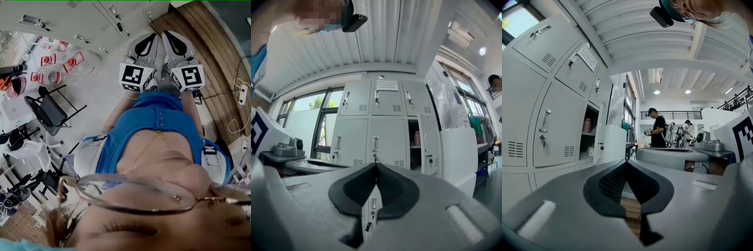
The distance from the camera to the open locker door at pixel (431, 143) is 44.6 cm.
Comparing the surface at (430, 149) with the surface at (322, 89), the nearer to the camera is the surface at (430, 149).
Looking through the camera, the surface at (319, 106) is about 163.9 cm away.
Between the surface at (367, 105) and the surface at (322, 80), the one lying at greater depth is the surface at (322, 80).
Measured from the camera, the surface at (387, 170) is 8.7 cm away.
A straight line from the surface at (367, 105) to the open locker door at pixel (431, 143) would be 59.0 cm long.
